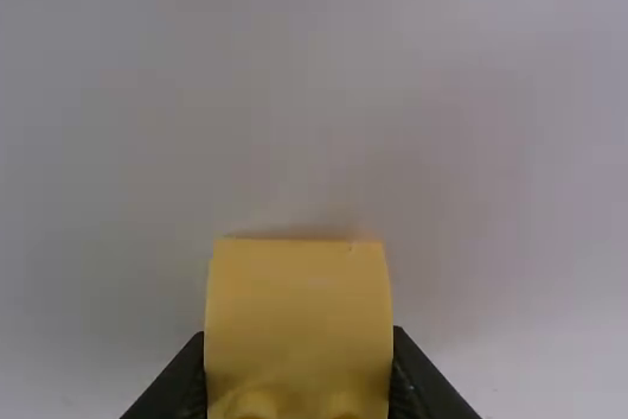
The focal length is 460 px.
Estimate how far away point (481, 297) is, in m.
0.112
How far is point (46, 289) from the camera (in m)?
0.089
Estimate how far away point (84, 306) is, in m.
0.093
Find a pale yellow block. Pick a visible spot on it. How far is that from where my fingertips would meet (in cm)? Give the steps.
Where the fingertips would meet: pixel (301, 355), depth ≈ 9.5 cm
Pale yellow block: pixel (298, 313), depth ≈ 7.9 cm
Ahead = object depth − fingertip depth = 7.9 − 9.5 = -1.6 cm
Right of the fingertips ≈ -0.1 cm
Down from the fingertips ≈ -1.3 cm
Straight-line distance = √(ahead² + right² + down²) = √((-1.6)² + (-0.1)² + (-1.3)²) = 2.1 cm
